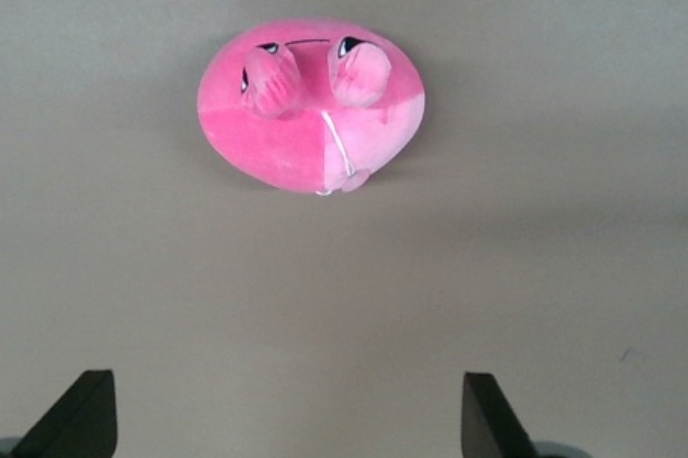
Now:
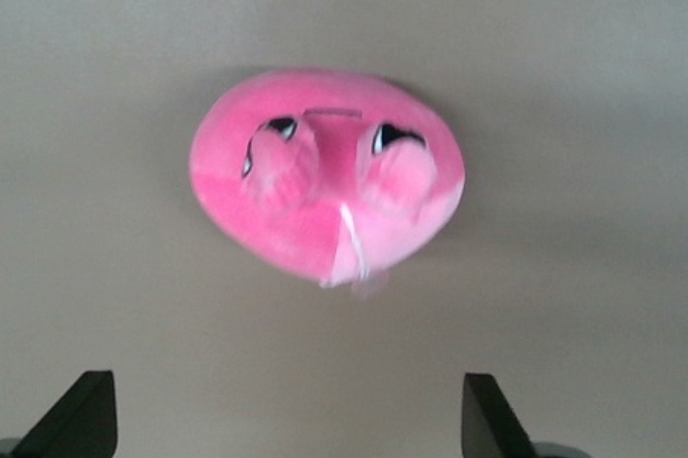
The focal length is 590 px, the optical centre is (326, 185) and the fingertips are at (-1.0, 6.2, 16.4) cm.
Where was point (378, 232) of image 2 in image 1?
[355, 134]
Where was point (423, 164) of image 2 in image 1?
[378, 57]
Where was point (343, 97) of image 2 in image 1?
[314, 30]
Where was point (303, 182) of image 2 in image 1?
[288, 86]
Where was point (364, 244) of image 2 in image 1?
[346, 146]
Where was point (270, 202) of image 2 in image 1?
[265, 99]
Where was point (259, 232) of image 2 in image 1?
[261, 151]
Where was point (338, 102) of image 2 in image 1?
[311, 33]
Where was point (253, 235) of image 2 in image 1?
[256, 156]
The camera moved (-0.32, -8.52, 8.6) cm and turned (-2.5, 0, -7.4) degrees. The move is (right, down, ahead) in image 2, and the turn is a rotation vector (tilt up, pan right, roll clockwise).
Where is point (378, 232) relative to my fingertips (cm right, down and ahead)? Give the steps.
Same point in image 1: (355, 134)
Lens distortion: small
Corrected for the turn = (355, 134) rotated by (2.5, 0, 7.4) degrees = (363, 112)
Shift in y = 112 - 232 = -120 px
Pixels from centre = 112 - 185 = -73 px
Depth = (focal length * move down - pixels from centre * move ahead) / shift = (590 * (-8.52) - (-73) * 8.6) / (-120) = (-5026.8 - (-627.8)) / (-120) = -4399 / (-120) = 36.7 cm
Right of the camera = (x - centre x) * depth / focal length = (378 - 326) * 36.7 / 590 = 3.2 cm
Down from the camera = (y - centre y) * depth / focal length = (232 - 185) * 36.7 / 590 = 2.9 cm
Offset = (right, down, depth) - fingertips = (3.2, 2.9, 36.7) - (-1.0, 6.2, 16.4) = (4.2, -3.3, 20.3) cm
Between the fingers? no
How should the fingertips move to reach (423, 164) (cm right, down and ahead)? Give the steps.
Same point in image 1: (378, 57)
Lens distortion: small
Corrected for the turn = (378, 57) rotated by (2.5, 0, 7.4) degrees = (396, 38)
Shift in y = 38 - 164 = -126 px
Pixels from centre = 38 - 185 = -147 px
Depth = (focal length * move down - pixels from centre * move ahead) / shift = (590 * (-8.52) - (-147) * 8.6) / (-126) = (-5026.8 - (-1264.2)) / (-126) = -3762.6 / (-126) = 29.9 cm
Right of the camera = (x - centre x) * depth / focal length = (423 - 326) * 29.9 / 590 = 4.9 cm
Down from the camera = (y - centre y) * depth / focal length = (164 - 185) * 29.9 / 590 = -1.1 cm
Offset = (right, down, depth) - fingertips = (4.9, -1.1, 29.9) - (-1.0, 6.2, 16.4) = (5.9, -7.3, 13.5) cm
Between the fingers? no
